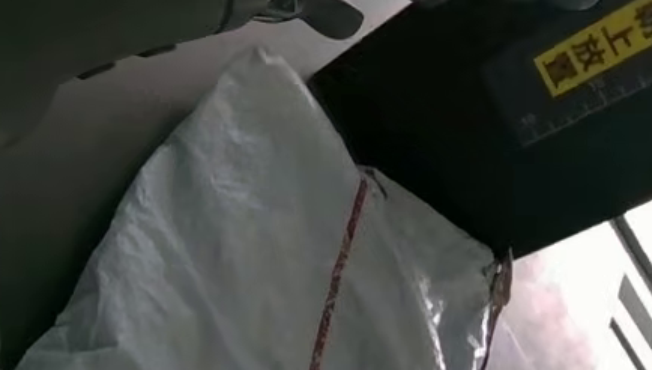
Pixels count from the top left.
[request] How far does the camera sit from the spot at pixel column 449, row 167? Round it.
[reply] roughly 40 cm
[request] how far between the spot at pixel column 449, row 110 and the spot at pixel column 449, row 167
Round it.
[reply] roughly 4 cm
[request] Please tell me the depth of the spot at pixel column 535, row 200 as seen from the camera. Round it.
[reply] roughly 38 cm
